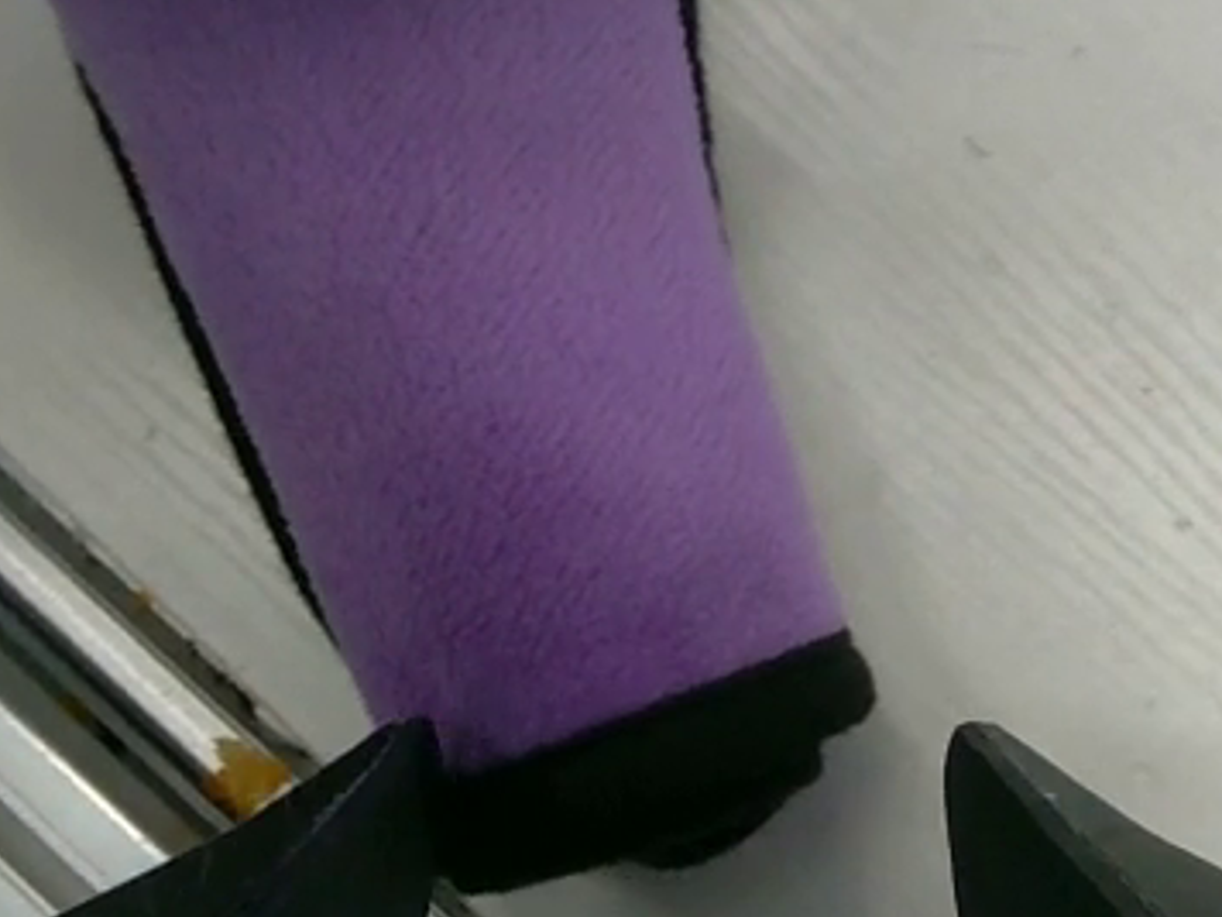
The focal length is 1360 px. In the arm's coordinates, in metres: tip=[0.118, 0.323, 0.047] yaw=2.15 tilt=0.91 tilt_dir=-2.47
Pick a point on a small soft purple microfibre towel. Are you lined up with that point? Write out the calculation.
Small soft purple microfibre towel: pixel (396, 94)
Going straight down, the gripper lands at: (697, 753)
Error right in the picture ≈ -0.031 m
Error up in the picture ≈ 0.073 m
Picture right, in the arm's axes = (cos(yaw), sin(yaw)) = (cos(2.15), sin(2.15)) = (-0.547, 0.837)
Picture up, in the arm's axes = (-sin(yaw), cos(yaw)) = (-0.837, -0.547)
Move = error right × picture right + error up × picture up = -0.031 × (-0.547, 0.837) + 0.073 × (-0.837, -0.547) = (-0.044, -0.066) m
New position = tip + move = (0.118, 0.323) + (-0.044, -0.066) = (0.074, 0.257) m
Distance to move = √((-0.044)² + (-0.066)²) = 0.079 m
Lined up (within 0.02 m)? 0.079 ≥ 0.02, so no
